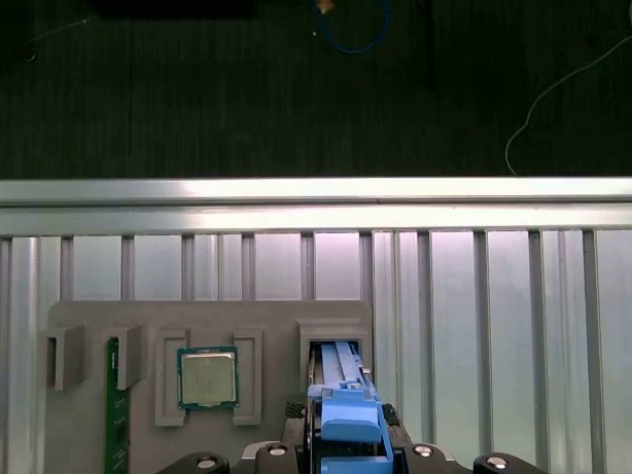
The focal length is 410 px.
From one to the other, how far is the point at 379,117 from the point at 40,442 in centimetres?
104.2

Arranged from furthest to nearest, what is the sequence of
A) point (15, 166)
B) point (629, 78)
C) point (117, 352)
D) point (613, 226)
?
point (629, 78) → point (15, 166) → point (613, 226) → point (117, 352)

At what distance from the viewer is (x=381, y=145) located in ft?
3.668

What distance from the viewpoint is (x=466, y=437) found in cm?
27.0

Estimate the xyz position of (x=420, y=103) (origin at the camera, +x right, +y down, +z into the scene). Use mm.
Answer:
(291, -372, 1135)

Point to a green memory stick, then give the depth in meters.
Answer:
(117,426), 0.240 meters

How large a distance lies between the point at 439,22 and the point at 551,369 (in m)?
1.144

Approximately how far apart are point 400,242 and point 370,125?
900mm

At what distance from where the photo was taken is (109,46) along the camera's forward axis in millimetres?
1089

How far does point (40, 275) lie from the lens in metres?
0.264

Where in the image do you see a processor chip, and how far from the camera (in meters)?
[207,378], 0.246 meters

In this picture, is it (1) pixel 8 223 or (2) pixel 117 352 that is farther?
(1) pixel 8 223

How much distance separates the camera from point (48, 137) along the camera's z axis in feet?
3.507

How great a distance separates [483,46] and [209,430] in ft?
4.115

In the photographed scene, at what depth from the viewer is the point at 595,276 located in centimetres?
28.3

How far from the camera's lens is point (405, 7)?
115.2 centimetres

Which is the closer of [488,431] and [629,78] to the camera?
[488,431]

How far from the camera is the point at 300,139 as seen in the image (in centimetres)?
110.4

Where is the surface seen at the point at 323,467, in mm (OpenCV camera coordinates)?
(2, 64, 111)
